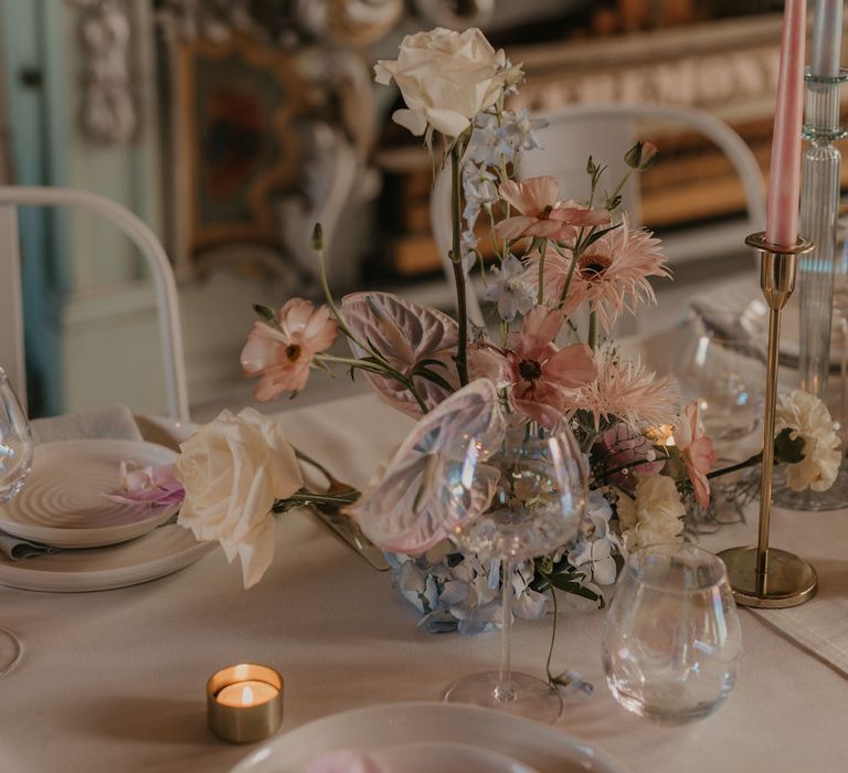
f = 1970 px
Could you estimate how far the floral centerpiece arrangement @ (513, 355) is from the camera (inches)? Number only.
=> 53.2
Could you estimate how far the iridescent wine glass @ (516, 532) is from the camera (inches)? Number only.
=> 50.5
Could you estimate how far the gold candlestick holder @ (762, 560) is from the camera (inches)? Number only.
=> 58.8
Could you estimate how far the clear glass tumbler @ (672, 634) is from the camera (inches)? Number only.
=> 50.9
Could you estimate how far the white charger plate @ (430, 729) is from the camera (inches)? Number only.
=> 50.6
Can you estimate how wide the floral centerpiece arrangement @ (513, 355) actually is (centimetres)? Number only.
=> 41.3
